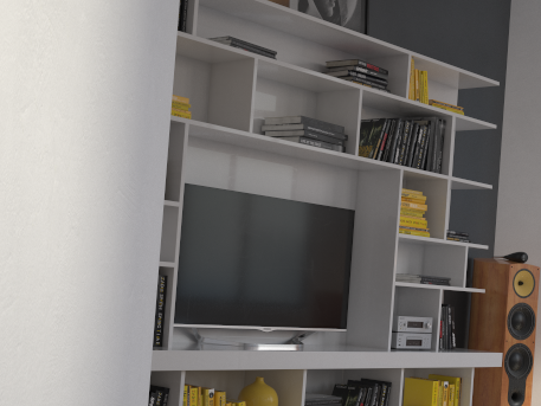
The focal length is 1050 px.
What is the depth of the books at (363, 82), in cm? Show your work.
Edges: (338, 77), (387, 90)
Real span: about 26.0 cm
Span in pixels = sqrt((387 - 338)^2 + (90 - 77)^2) = 51 px
Depth = focal length * real span / span in pixels = 1050 * 26.0 / 51 = 535.3 cm
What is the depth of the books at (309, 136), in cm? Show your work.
Edges: (263, 121), (346, 140)
Real span: about 41.9 cm
Span in pixels = sqrt((346 - 263)^2 + (140 - 121)^2) = 85 px
Depth = focal length * real span / span in pixels = 1050 * 41.9 / 85 = 517.6 cm
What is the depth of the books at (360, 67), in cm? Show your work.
Edges: (327, 61), (388, 72)
Real span: about 31.6 cm
Span in pixels = sqrt((388 - 327)^2 + (72 - 61)^2) = 62 px
Depth = focal length * real span / span in pixels = 1050 * 31.6 / 62 = 535.2 cm
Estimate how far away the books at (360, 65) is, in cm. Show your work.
Edges: (325, 63), (388, 71)
Real span: about 32.7 cm
Span in pixels = sqrt((388 - 325)^2 + (71 - 63)^2) = 64 px
Depth = focal length * real span / span in pixels = 1050 * 32.7 / 64 = 536.5 cm
